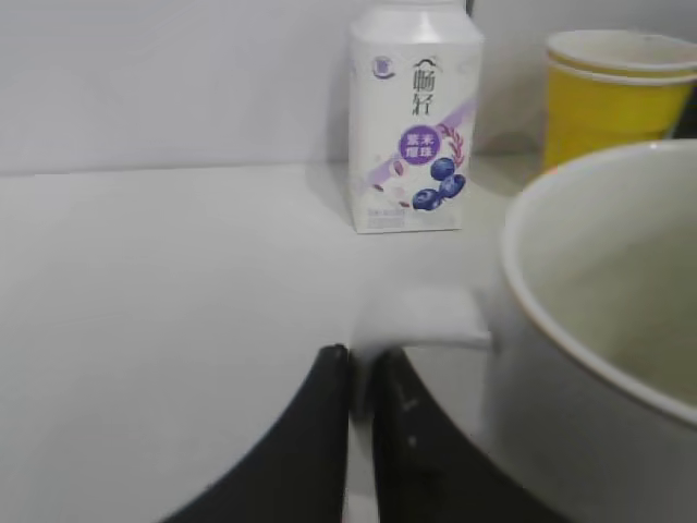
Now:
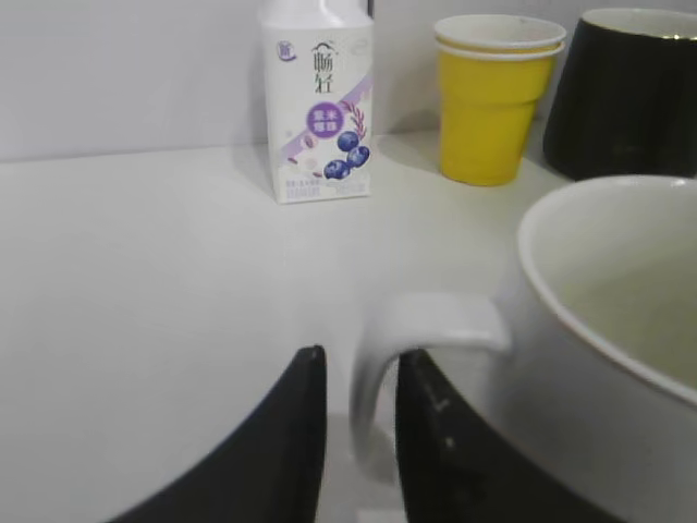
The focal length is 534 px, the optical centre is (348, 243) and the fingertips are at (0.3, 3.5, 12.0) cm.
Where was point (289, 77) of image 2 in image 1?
[383, 97]
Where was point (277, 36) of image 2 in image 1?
[374, 51]
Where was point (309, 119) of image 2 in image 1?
[402, 143]
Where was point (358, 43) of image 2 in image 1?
[466, 61]
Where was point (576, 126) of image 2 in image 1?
out of view
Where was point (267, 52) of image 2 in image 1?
[360, 68]
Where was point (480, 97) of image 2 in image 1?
[598, 125]
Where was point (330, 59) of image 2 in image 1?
[432, 77]
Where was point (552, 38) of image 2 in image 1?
[684, 63]
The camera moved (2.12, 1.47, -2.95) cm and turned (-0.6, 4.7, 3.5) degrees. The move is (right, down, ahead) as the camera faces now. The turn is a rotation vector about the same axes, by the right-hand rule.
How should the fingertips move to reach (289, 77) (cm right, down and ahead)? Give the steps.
Same point in image 1: (383, 97)
Lens distortion: small
With the camera's turn undone = (383, 97) rotated by (0.6, -4.7, -3.5) degrees = (330, 91)
Shift in x = 330 - 289 = 41 px
Pixels from centre = 330 - 348 = -18 px
Depth = (focal length · move right - pixels from centre · move ahead) / shift = (534 · 2.12 - (-18) · (-2.95)) / 41 = (1132.08 - 53.1) / 41 = 1078.98 / 41 = 26.3 cm
Right of the camera = (x - centre x) · depth / focal length = (289 - 348) · 26.3 / 534 = -2.9 cm
Down from the camera = (y - centre y) · depth / focal length = (77 - 243) · 26.3 / 534 = -8.2 cm
From the fingertips = (right, down, depth) - fingertips = (-2.9, -8.2, 26.3) - (0.3, 3.5, 12.0) = (-3.2, -11.7, 14.3) cm
Between the fingers? no
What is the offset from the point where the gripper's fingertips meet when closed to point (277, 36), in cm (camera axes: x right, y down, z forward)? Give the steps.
Same point in image 1: (374, 51)
Lens distortion: small
With the camera's turn undone = (374, 51) rotated by (0.6, -4.7, -3.5) degrees = (318, 45)
Shift in x = 318 - 277 = 41 px
Pixels from centre = 318 - 348 = -30 px
Depth = (focal length · move right - pixels from centre · move ahead) / shift = (534 · 2.12 - (-30) · (-2.95)) / 41 = (1132.08 - 88.5) / 41 = 1043.58 / 41 = 25.5 cm
Right of the camera = (x - centre x) · depth / focal length = (277 - 348) · 25.5 / 534 = -3.4 cm
Down from the camera = (y - centre y) · depth / focal length = (36 - 243) · 25.5 / 534 = -9.9 cm
From the fingertips = (right, down, depth) - fingertips = (-3.4, -9.9, 25.5) - (0.3, 3.5, 12.0) = (-3.7, -13.4, 13.5) cm
Between the fingers? no
